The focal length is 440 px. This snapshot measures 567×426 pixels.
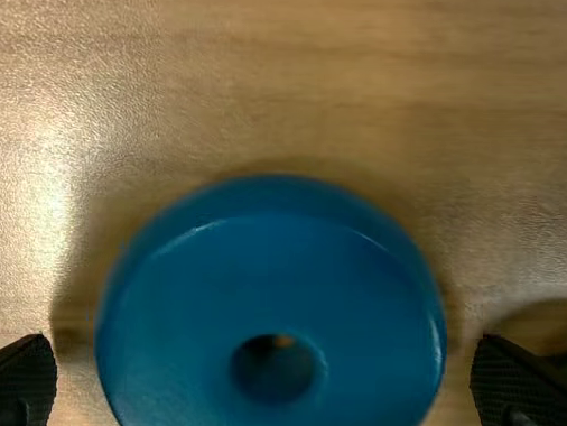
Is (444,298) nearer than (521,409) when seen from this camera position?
No

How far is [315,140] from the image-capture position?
3.38 inches

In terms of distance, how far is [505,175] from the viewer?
9.1cm

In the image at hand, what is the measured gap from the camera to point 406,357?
8.0 cm

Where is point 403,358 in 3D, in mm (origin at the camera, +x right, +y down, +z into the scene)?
(22, 26, 81)

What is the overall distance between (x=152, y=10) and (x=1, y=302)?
71mm

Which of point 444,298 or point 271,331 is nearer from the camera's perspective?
point 271,331

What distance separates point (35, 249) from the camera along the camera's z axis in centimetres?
9.0

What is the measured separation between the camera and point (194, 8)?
7.6 centimetres

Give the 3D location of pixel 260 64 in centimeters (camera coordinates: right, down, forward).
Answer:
(-0.4, -2.8, 8.0)

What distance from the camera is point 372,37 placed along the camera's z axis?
3.15 inches

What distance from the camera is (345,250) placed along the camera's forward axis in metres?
0.073

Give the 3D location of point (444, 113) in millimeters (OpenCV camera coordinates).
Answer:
(31, -19, 86)

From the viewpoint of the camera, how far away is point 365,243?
7.3cm

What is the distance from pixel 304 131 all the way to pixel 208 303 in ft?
0.122

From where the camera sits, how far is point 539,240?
9.6cm

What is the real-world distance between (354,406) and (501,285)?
4.4cm

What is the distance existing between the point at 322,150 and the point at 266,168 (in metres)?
0.012

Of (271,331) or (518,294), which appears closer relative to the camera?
(271,331)

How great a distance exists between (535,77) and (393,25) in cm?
3.0

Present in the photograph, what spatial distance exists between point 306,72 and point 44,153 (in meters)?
0.054
